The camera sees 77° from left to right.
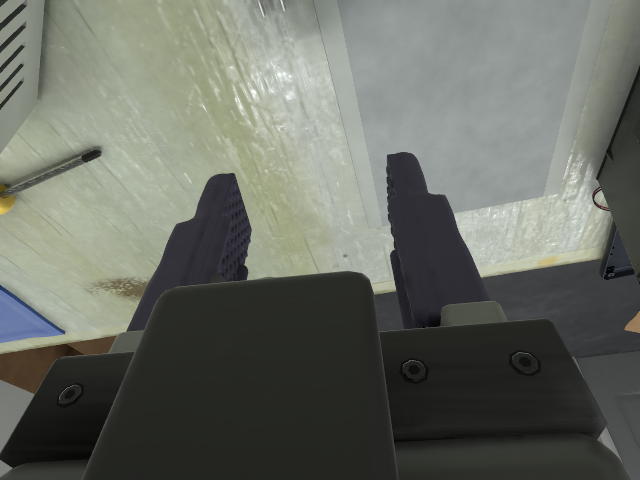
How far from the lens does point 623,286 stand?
6.333 feet

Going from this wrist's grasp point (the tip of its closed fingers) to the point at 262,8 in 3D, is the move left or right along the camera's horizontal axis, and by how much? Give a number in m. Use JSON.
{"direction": "left", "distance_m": 0.031}

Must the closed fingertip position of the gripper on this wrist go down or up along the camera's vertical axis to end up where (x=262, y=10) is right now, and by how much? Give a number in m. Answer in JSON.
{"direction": "up", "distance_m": 0.116}

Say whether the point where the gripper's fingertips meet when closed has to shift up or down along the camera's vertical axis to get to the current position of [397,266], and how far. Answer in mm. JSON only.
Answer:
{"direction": "down", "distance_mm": 26}

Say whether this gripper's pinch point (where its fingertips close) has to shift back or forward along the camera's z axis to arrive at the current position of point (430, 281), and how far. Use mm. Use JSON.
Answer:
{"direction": "back", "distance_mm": 62}

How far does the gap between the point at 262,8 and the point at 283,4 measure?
0.041 feet

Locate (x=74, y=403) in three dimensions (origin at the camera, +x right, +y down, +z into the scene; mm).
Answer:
(-43, 29, 71)

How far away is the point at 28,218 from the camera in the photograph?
377mm

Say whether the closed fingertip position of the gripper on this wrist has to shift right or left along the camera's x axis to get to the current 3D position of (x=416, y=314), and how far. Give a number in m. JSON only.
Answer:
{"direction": "right", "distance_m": 0.024}

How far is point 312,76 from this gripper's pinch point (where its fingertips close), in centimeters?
15.4

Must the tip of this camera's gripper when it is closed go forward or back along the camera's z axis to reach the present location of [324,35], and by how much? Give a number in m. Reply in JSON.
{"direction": "forward", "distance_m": 0.099}

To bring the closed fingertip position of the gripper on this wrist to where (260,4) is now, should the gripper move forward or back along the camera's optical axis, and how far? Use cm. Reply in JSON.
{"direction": "forward", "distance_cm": 7.5}

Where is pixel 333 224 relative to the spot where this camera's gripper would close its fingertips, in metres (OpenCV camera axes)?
(0.015, 0.002, 0.240)

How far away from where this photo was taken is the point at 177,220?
38.6 cm

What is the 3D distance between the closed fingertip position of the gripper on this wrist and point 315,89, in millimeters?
156

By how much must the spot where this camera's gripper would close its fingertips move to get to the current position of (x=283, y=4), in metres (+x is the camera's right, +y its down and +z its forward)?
(-0.019, -0.118, 0.076)

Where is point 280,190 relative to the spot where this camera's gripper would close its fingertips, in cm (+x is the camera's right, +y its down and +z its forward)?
(-3.3, -2.6, 20.2)

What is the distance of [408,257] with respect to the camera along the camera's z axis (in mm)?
104
